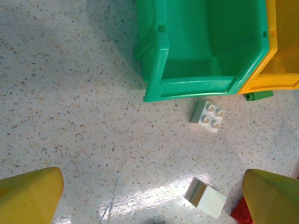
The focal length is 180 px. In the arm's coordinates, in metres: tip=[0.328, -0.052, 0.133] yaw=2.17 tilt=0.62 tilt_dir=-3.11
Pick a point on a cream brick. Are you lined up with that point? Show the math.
Cream brick: pixel (208, 116)
Spot straight below the gripper: (114, 145)
Offset right in the image ≈ 0.113 m
Offset up in the image ≈ 0.033 m
Image right, in the arm's axes = (cos(yaw), sin(yaw)) = (cos(2.17), sin(2.17)) = (-0.564, 0.826)
Image up, in the arm's axes = (-sin(yaw), cos(yaw)) = (-0.826, -0.564)
Move = offset right × image right + offset up × image up = 0.113 × (-0.564, 0.826) + 0.033 × (-0.826, -0.564) = (-0.091, 0.075) m
New position = tip + move = (0.328, -0.052) + (-0.091, 0.075) = (0.237, 0.023) m
Length of the move = √((-0.091)² + 0.075²) = 0.118 m
Lined up (within 0.02 m)? 0.118 ≥ 0.02, so no
